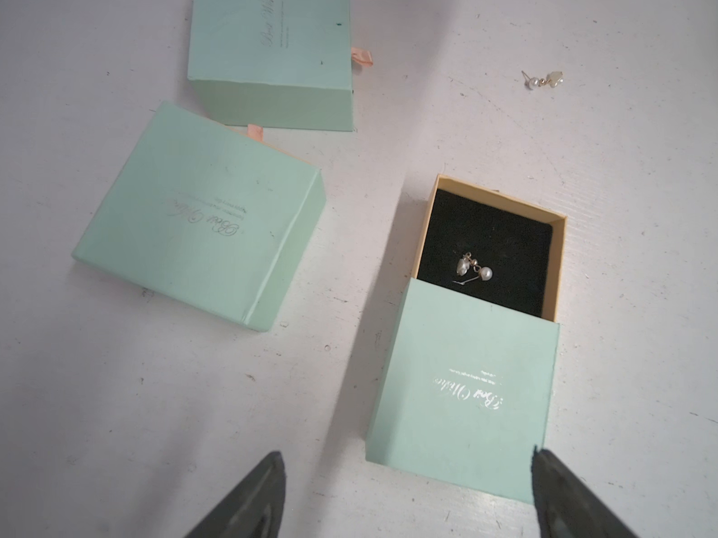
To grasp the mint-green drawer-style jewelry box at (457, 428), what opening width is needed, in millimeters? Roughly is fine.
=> 90
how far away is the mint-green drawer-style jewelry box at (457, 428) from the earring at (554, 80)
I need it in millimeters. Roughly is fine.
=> 258
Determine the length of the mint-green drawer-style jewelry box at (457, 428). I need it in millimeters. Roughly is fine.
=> 161
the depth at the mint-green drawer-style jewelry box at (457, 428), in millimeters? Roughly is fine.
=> 158
